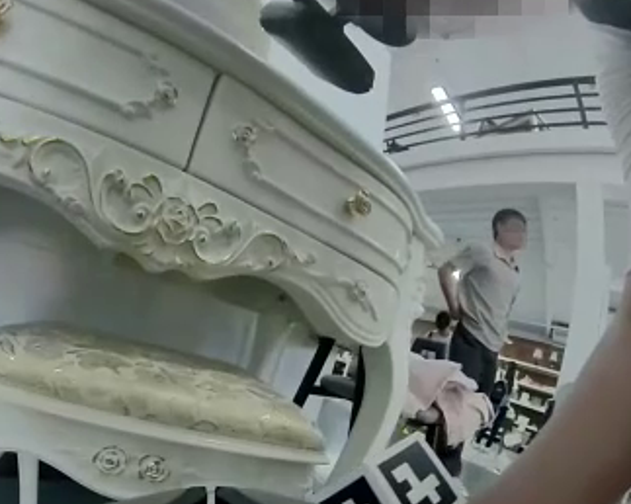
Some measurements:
Which one's further back, the spot at pixel (397, 378) or the spot at pixel (227, 387)?

the spot at pixel (397, 378)

At which pixel can you see the ornate white table, and how far away, in cm? If it isn't there, say "None".

(77, 102), 18.7 centimeters

